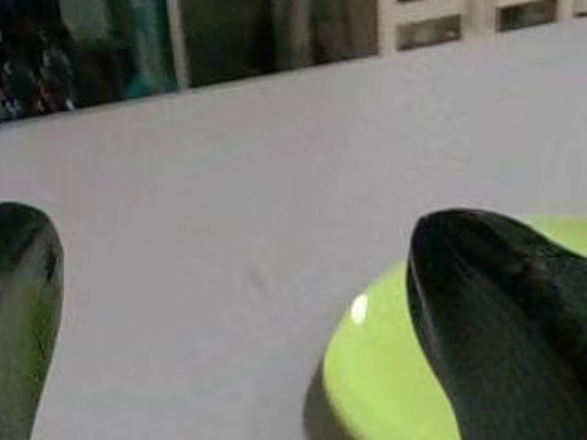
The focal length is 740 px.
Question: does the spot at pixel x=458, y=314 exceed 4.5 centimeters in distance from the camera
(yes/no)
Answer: Yes.

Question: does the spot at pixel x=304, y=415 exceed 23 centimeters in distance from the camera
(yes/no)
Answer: Yes.

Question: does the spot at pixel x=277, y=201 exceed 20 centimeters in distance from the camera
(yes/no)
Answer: Yes.

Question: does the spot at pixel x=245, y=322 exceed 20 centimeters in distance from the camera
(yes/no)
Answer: Yes.

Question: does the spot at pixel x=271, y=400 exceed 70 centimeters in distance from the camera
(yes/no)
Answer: No.

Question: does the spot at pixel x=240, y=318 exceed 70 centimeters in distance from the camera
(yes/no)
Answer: No.

